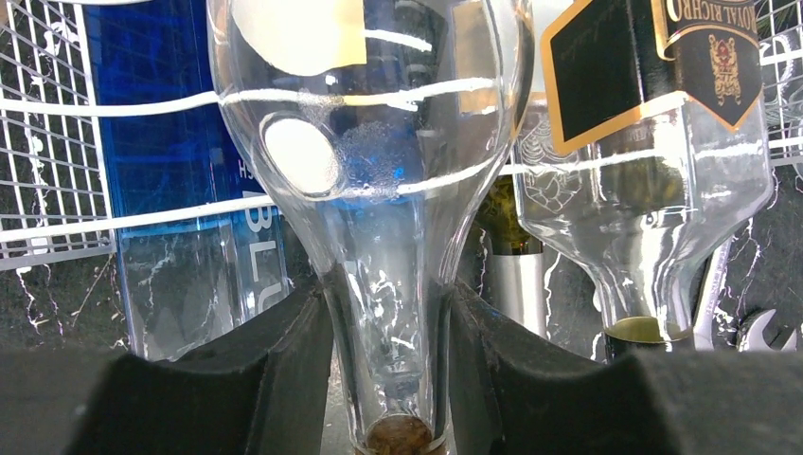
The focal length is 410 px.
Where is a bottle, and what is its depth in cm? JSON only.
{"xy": [517, 248], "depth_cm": 23.2}
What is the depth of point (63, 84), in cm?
23.3
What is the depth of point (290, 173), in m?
0.10
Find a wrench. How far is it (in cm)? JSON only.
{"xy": [759, 321], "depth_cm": 32.0}
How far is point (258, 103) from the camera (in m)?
0.10
